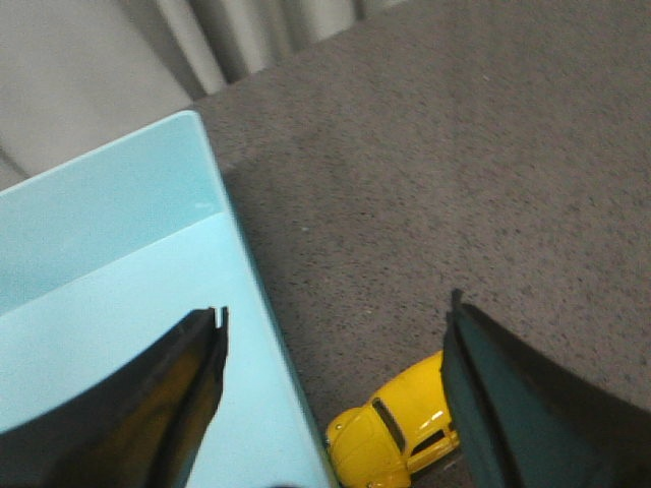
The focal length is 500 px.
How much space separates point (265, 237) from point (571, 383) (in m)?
0.35

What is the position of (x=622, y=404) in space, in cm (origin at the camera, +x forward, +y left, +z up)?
(7.2, -4.3, -2.6)

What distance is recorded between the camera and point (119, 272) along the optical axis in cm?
42.2

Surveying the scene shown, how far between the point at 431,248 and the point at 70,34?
0.38 m

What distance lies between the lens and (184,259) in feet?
1.36

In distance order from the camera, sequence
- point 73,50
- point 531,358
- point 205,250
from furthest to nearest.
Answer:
point 73,50 → point 205,250 → point 531,358

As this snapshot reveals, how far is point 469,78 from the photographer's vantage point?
1.591 feet

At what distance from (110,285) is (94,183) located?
91 millimetres

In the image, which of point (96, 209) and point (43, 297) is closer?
point (96, 209)

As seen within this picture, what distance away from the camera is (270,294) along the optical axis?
0.38 metres

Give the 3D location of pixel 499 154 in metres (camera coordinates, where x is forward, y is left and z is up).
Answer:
(0.411, -0.142, 0.055)

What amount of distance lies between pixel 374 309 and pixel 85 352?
0.22m

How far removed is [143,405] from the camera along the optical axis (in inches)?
3.05

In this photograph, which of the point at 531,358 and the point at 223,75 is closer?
the point at 531,358

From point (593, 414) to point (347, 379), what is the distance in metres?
0.26

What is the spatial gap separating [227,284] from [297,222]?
0.08m

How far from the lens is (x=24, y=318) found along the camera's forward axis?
16.28 inches

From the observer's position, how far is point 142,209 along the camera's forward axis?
40.8 centimetres

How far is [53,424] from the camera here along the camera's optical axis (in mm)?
70

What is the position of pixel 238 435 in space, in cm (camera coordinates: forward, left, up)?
(31.0, 5.4, -13.2)

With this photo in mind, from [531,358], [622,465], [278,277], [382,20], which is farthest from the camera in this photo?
[382,20]

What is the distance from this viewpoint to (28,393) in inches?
14.39

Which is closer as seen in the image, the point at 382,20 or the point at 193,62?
the point at 193,62
